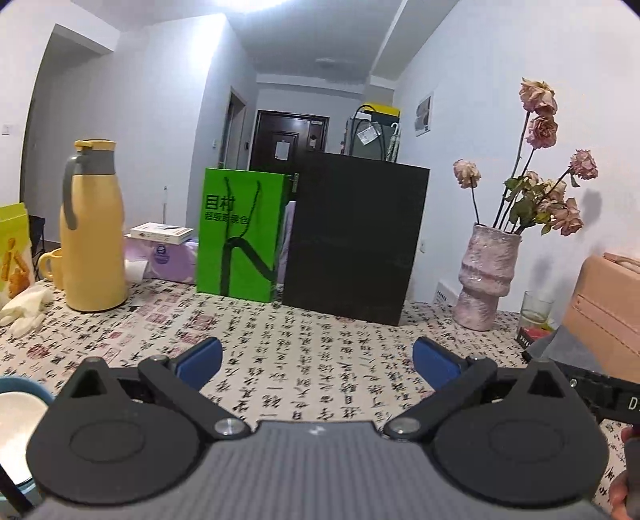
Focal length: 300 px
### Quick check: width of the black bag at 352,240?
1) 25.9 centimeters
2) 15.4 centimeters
1)

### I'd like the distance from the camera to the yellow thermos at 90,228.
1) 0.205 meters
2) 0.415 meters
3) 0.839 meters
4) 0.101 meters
2)

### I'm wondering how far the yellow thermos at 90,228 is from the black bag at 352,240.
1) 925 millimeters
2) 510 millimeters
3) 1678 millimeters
2)

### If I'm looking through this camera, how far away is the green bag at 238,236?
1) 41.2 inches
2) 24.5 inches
2)

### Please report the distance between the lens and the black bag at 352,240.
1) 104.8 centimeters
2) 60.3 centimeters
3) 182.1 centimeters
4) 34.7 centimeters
2)

